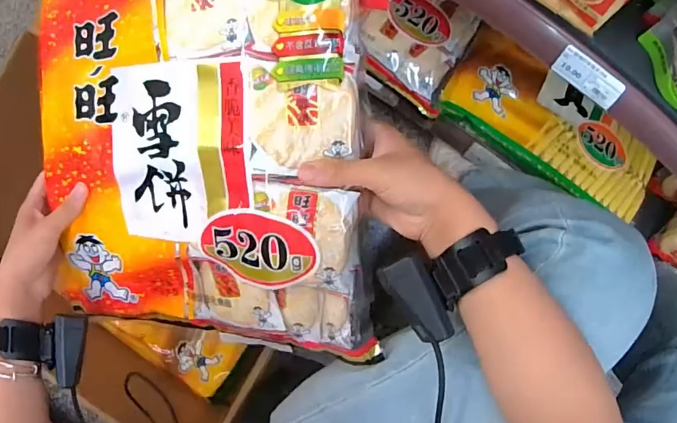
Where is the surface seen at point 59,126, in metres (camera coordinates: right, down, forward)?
(-0.256, -0.078, 0.396)

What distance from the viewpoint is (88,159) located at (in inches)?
15.71

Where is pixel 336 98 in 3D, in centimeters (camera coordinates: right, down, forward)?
(-0.1, -8.1, 34.6)

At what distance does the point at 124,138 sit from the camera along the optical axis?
382 mm

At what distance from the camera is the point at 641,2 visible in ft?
1.458

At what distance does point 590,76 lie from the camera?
0.454 metres

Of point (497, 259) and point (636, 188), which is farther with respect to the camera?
point (636, 188)

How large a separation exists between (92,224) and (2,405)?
0.625 feet

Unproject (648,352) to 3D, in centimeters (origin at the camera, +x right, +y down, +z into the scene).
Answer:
(35.8, 16.2, 47.0)

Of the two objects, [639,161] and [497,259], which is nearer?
[497,259]

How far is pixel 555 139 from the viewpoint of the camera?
0.704 metres

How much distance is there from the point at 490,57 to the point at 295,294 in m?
0.503

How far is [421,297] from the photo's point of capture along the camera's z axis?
1.147 feet

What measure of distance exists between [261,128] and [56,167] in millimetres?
220

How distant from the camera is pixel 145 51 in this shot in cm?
36.1

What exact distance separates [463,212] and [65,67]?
1.187 ft

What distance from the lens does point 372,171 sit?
358mm

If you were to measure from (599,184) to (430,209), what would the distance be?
0.494 meters

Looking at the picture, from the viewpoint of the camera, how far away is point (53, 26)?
37.4 centimetres

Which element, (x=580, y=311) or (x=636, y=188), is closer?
(x=580, y=311)

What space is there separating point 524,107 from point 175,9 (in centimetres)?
54.8
